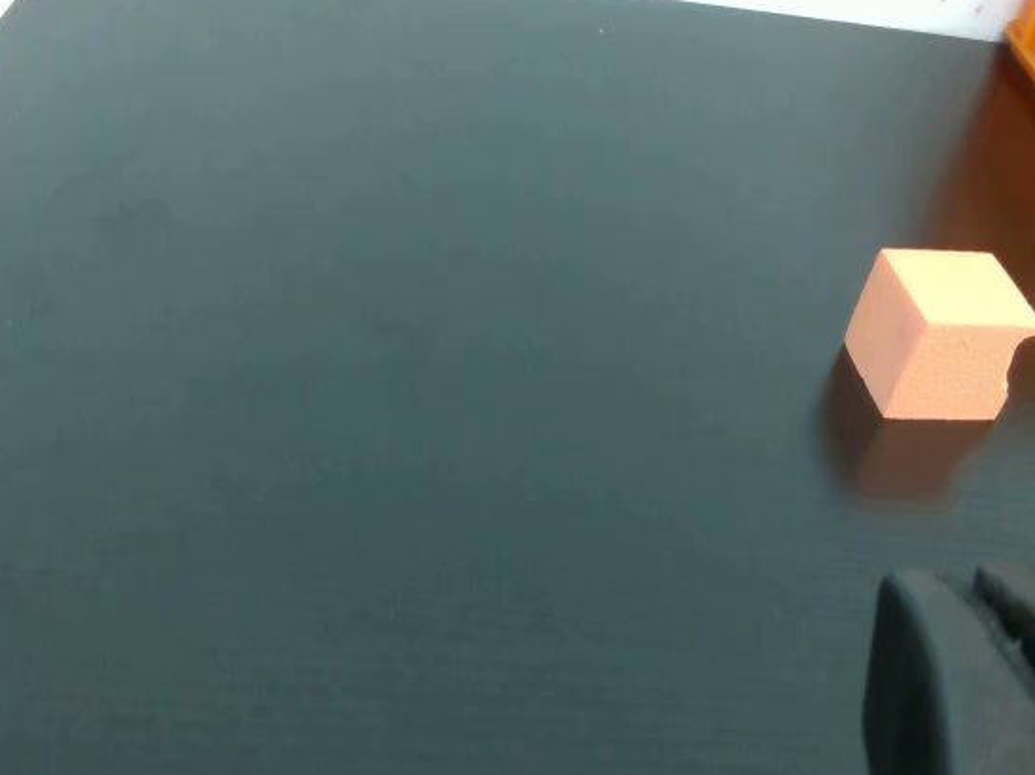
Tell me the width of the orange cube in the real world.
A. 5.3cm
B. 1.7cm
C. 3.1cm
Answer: A.
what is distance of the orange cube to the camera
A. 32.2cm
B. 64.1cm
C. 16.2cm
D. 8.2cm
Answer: A.
